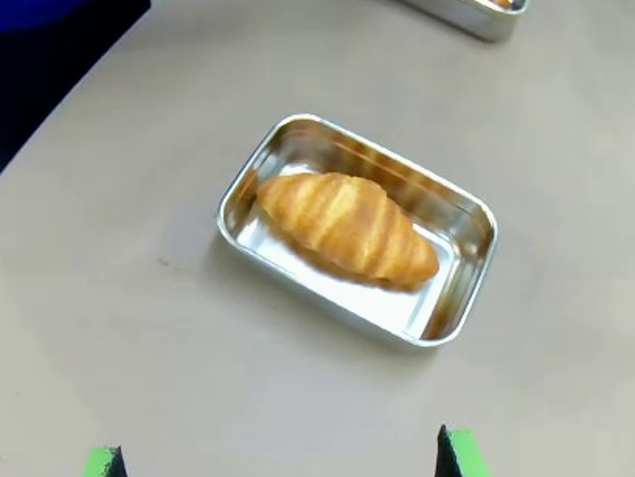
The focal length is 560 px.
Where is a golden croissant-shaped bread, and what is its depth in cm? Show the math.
Pixel: (337, 216)
Endpoints: (285, 175), (426, 281)
Size in the image = sqrt((426 - 285)^2 + (281 - 175)^2) = 176 px
Physical size ≈ 13.2 cm
Depth = focal length * physical size / size in the image = 560 * 13.2 / 176 = 42.0 cm
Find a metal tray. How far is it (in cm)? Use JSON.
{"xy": [427, 317], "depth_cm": 42.0}
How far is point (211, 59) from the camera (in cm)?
50.0
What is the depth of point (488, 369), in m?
0.411
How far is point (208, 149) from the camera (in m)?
0.463
